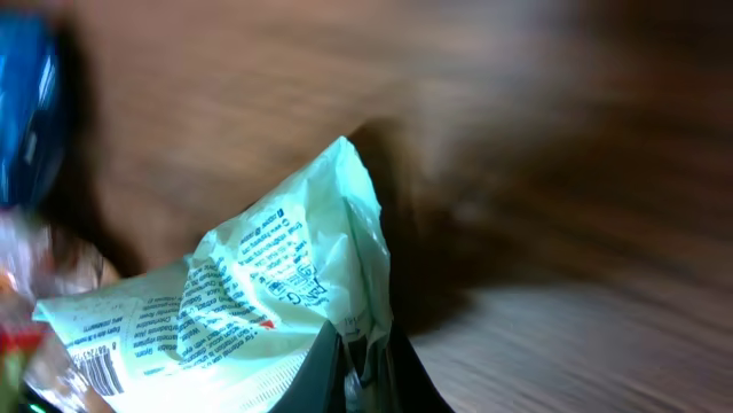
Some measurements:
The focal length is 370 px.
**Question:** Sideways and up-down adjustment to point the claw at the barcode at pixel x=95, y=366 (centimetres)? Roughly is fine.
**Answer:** left by 8 cm, down by 2 cm

